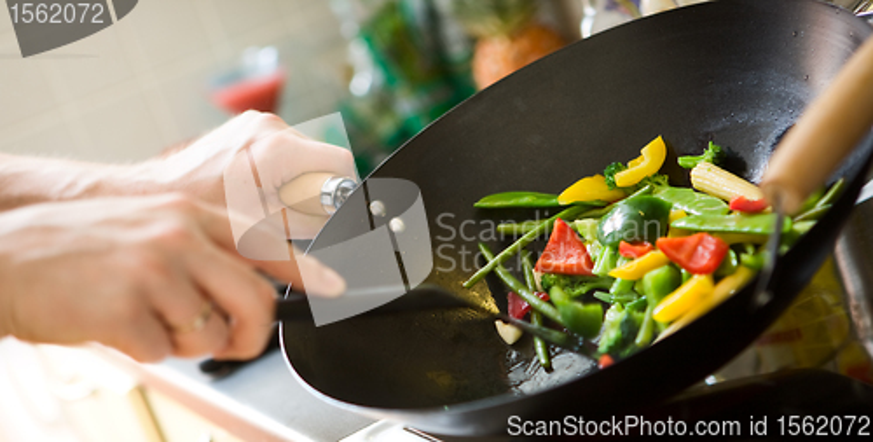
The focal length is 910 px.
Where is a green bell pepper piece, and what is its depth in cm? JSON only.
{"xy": [577, 313], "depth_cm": 53.1}
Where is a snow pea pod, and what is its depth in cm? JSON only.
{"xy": [732, 224], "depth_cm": 51.4}
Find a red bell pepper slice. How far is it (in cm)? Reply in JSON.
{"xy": [695, 252], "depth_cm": 51.8}
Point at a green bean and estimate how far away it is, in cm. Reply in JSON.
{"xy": [521, 245], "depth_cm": 62.4}
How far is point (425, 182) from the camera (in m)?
0.637
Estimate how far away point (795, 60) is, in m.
0.538
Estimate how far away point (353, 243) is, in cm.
60.9
